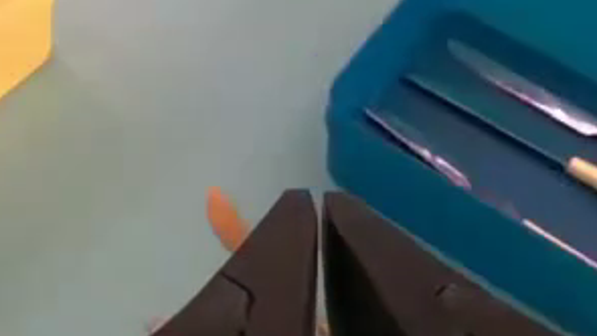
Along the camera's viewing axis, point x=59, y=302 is 29.2 cm out.
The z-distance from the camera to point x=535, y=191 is 37.0 cm.
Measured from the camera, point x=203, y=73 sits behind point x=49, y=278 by 7.3 cm.
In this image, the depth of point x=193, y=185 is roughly 33.3 cm.
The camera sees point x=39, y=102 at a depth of 34.3 cm.
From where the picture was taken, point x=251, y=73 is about 37.5 cm away.
